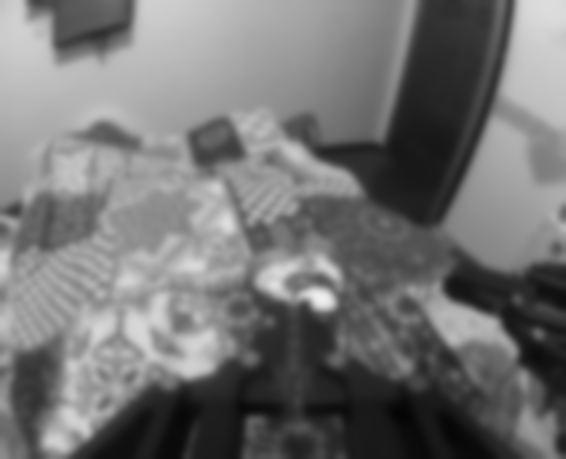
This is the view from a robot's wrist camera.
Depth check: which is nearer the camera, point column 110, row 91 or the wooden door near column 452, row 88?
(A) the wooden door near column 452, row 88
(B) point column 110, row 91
(B) point column 110, row 91
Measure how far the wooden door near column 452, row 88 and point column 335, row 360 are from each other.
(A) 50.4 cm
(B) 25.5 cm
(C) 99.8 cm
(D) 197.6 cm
(D) 197.6 cm
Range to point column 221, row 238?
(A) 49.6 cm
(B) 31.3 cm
(B) 31.3 cm
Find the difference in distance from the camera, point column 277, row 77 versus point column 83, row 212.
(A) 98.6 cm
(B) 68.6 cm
(A) 98.6 cm
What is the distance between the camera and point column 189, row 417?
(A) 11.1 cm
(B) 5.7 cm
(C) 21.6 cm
(B) 5.7 cm
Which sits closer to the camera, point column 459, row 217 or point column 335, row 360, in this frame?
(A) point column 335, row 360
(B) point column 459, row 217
(A) point column 335, row 360
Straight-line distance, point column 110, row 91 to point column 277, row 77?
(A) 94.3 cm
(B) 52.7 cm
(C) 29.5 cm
(A) 94.3 cm
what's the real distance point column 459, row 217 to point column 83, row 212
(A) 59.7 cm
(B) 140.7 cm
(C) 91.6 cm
(B) 140.7 cm
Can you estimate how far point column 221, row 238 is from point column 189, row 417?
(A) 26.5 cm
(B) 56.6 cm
(A) 26.5 cm
